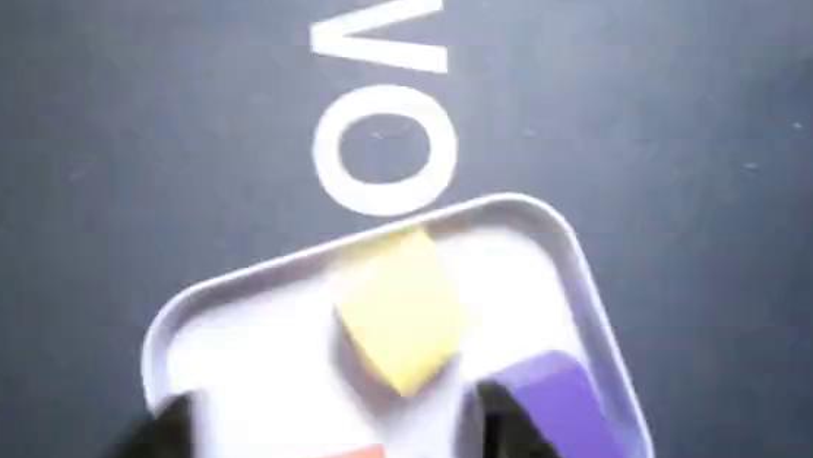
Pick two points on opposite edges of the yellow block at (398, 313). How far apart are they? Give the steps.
True span ≈ 2.7 cm
Endpoints: (349, 339), (452, 287)
Span in pixels = √((452 − 349)² + (339 − 287)²) = 115 px
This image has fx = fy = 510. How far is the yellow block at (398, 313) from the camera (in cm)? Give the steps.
Depth = focal length × true span / span in pixels = 510 × 2.7 / 115 = 12.0 cm
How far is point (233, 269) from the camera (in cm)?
13.8
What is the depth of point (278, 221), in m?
0.14
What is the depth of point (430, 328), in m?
0.12
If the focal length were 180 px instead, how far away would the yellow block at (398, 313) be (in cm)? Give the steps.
Depth = focal length × true span / span in pixels = 180 × 2.7 / 115 = 4.2 cm
